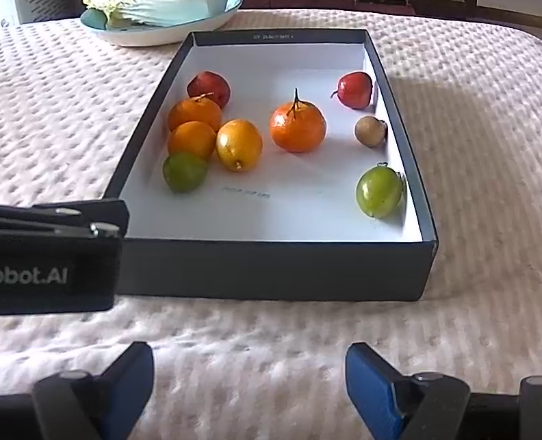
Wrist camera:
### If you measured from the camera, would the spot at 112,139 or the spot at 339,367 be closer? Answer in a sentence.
Of the spot at 112,139 and the spot at 339,367, the shallower in depth is the spot at 339,367.

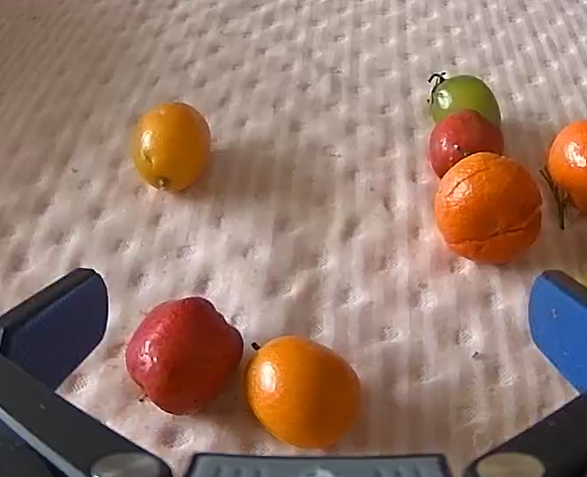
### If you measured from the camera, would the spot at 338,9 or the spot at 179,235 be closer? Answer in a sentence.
Of the spot at 338,9 and the spot at 179,235, the shallower in depth is the spot at 179,235.

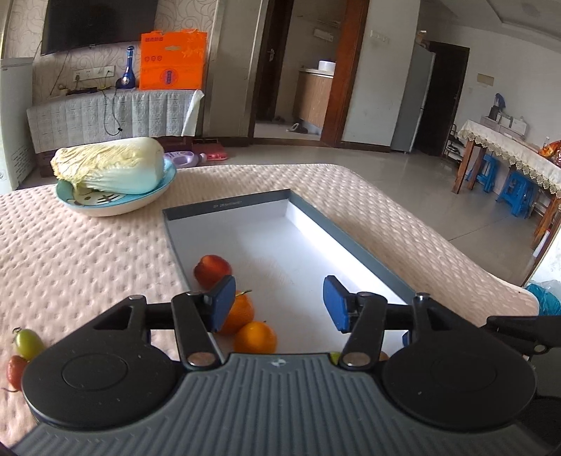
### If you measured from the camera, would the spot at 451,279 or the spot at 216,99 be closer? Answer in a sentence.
Of the spot at 451,279 and the spot at 216,99, the shallower in depth is the spot at 451,279.

